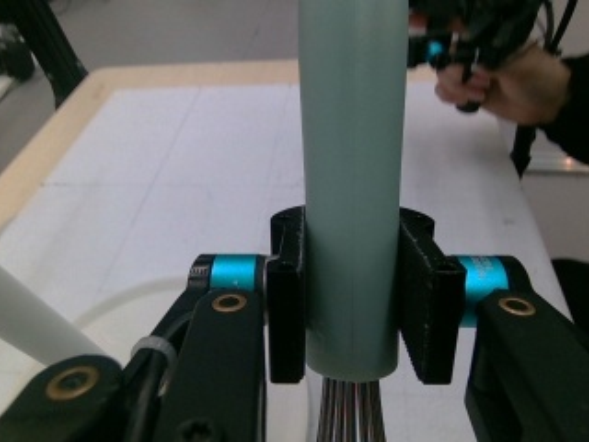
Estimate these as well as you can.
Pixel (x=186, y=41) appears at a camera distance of 2114 mm.
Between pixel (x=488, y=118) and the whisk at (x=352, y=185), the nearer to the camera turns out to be the whisk at (x=352, y=185).
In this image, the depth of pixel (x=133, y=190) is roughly 419 mm.
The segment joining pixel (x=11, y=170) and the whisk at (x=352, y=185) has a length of 533 mm.
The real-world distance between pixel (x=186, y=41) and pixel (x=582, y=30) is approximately 2039 mm.
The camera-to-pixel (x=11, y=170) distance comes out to 483 mm.
